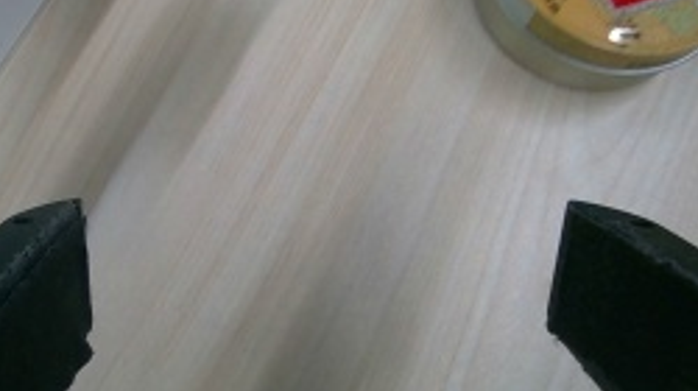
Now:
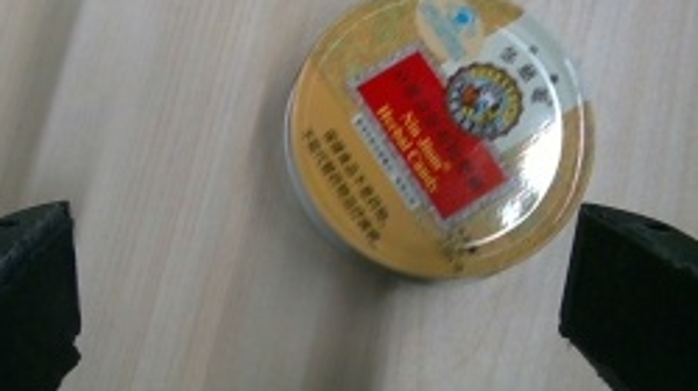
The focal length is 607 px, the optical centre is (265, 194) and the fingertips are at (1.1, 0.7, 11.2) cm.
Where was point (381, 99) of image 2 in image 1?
out of view
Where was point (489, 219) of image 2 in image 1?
[654, 17]
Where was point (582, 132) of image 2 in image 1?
out of view
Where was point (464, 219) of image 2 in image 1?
[633, 12]
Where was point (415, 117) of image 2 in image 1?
out of view
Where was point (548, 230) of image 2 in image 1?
out of view
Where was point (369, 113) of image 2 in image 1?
out of view
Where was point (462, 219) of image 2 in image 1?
[631, 11]
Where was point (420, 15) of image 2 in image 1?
out of view
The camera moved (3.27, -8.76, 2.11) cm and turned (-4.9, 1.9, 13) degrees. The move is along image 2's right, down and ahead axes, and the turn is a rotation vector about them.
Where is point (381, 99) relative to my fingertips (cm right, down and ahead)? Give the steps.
In image 1: out of view, so can't triangulate
Depth ≈ 14.0 cm
Right of the camera = (x - centre x) · depth / focal length = (381 - 265) · 14.0 / 607 = 2.7 cm
Down from the camera = (y - centre y) · depth / focal length = (99 - 194) · 14.0 / 607 = -2.2 cm
From the fingertips = (right, down, depth) - fingertips = (2.7, -2.2, 14.0) - (1.1, 0.7, 11.2) = (1.6, -2.9, 2.8) cm
Would the fingertips close on that exact spot? no
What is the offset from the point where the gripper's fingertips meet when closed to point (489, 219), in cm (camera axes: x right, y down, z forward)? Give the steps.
In image 1: (654, 17)
Lens distortion: small
Corrected for the turn = (654, 17) rotated by (4.9, -1.9, -13) degrees = (583, -120)
Parallax in y = -120 - 219 = -339 px
Pixels from centre = -120 - 194 = -314 px
Depth = (focal length · move down - pixels from centre · move ahead) / parallax = (607 · (-8.76) - (-314) · 2.11) / (-339) = (-5317.32 - (-662.54)) / (-339) = -4654.78 / (-339) = 13.7 cm
Right of the camera = (x - centre x) · depth / focal length = (489 - 265) · 13.7 / 607 = 5.1 cm
Down from the camera = (y - centre y) · depth / focal length = (219 - 194) · 13.7 / 607 = 0.6 cm
From the fingertips = (right, down, depth) - fingertips = (5.1, 0.6, 13.7) - (1.1, 0.7, 11.2) = (4.0, -0.1, 2.5) cm
Would the fingertips close on that exact spot? no
